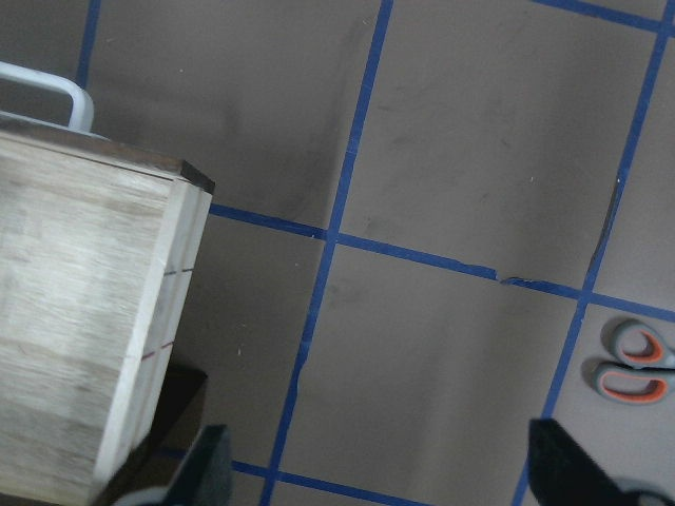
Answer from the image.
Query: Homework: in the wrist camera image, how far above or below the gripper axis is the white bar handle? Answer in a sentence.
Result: On the wrist cam picture, the white bar handle is away from where the fingers aim, vertically, by 15.4 cm up.
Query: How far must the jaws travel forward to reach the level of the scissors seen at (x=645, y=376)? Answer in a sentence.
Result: Only counting the approach direction, the scissors seen at (x=645, y=376) are forward of the fingertip plane by 28.5 cm.
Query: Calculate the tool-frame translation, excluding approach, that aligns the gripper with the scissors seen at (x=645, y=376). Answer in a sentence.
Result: The sideways and vertical offset from the gripper's axis to the scissors seen at (x=645, y=376) is 26.8 cm right and 8.5 cm down.
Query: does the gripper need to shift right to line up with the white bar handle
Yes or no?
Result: No.
